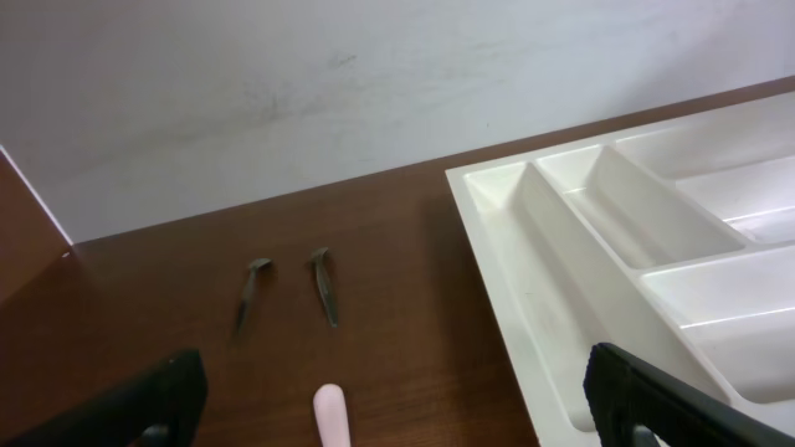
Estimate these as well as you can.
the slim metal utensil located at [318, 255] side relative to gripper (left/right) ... left
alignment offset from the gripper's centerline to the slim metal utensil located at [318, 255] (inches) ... 3.6 to the left, 6.3 down
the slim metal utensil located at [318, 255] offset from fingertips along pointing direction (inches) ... 12.8
